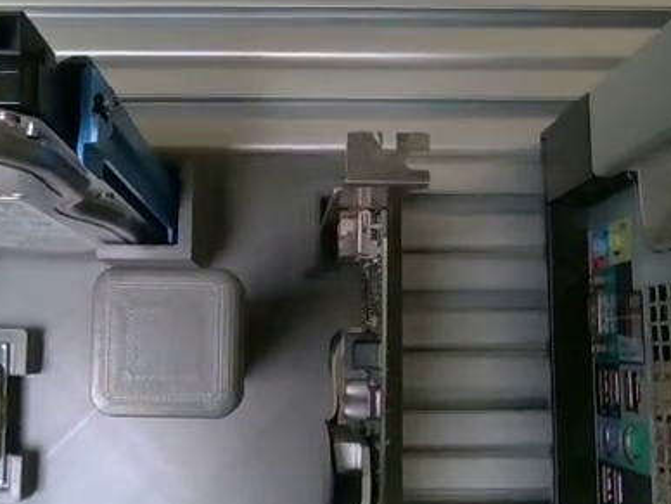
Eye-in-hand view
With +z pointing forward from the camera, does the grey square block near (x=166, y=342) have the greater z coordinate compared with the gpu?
No
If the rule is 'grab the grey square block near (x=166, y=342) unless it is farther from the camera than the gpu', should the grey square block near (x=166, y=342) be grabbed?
Yes
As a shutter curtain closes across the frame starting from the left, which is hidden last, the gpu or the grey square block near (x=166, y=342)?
The gpu
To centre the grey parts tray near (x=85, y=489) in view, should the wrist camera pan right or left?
Left
